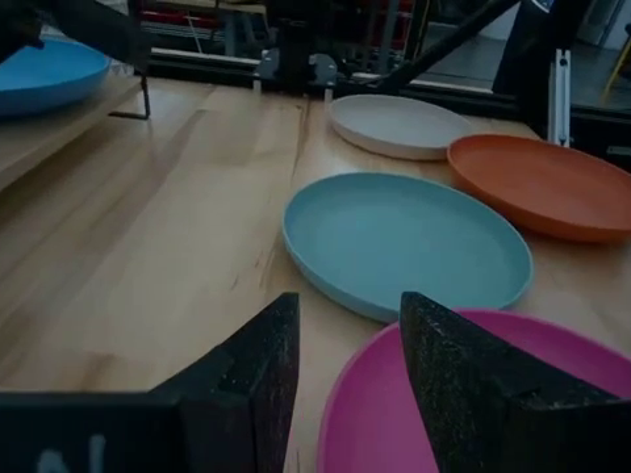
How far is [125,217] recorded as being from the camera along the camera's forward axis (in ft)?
1.064

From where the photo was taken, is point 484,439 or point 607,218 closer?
point 484,439

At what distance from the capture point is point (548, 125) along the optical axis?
57.7cm

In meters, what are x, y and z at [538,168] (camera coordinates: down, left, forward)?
(-0.075, -0.246, 0.467)

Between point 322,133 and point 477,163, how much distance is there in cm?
18.4

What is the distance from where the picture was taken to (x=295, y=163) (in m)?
0.444

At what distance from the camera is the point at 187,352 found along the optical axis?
0.744 feet

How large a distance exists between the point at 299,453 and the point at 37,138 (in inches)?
11.94

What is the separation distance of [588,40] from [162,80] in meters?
4.071

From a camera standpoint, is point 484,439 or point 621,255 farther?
point 621,255

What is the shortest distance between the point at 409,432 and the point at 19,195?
33.1 centimetres

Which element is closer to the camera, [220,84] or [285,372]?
[285,372]

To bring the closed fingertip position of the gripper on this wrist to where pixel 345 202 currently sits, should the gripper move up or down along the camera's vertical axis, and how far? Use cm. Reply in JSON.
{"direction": "up", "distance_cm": 5.0}

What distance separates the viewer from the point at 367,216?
0.366 m

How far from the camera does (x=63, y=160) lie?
388mm

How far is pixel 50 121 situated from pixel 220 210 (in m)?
0.162

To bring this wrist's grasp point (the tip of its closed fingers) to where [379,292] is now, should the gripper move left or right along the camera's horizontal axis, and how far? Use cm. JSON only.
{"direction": "right", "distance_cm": 3.2}

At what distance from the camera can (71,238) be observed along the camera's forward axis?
0.296 m

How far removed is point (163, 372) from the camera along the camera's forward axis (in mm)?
215

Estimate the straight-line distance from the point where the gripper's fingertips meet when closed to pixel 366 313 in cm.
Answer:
15.5

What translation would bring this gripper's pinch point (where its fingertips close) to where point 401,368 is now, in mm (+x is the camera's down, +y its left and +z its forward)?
(51, -36, 119)

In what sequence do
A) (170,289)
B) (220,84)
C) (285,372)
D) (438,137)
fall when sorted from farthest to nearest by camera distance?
(220,84) → (438,137) → (170,289) → (285,372)

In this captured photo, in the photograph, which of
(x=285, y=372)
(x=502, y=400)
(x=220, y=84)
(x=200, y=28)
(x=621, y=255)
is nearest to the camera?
(x=502, y=400)

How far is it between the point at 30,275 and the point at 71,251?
30mm

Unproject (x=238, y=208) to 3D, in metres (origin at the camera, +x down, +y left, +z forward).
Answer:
(-0.023, 0.064, 0.356)

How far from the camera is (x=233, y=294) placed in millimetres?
269

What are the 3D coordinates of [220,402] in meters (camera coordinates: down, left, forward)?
(0.021, 0.012, 0.054)
